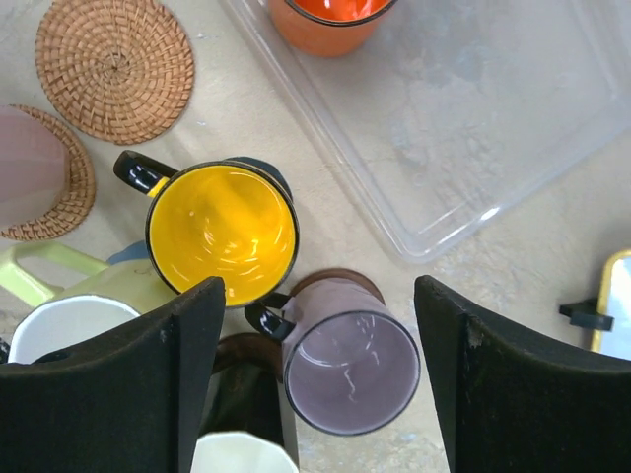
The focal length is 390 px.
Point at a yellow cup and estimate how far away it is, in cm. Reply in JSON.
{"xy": [222, 219], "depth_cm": 25.5}
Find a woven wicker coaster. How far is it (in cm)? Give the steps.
Location: (114, 58)
Edges: (37, 72), (193, 72)
Span in the image = 193 − 37 = 156 px
Real span ≈ 10.8 cm
Depth = focal length × real span ÷ span in the image = 390 × 10.8 ÷ 156 = 27.0 cm
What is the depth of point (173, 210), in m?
0.232
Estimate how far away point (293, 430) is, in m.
0.266
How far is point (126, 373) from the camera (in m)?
0.075
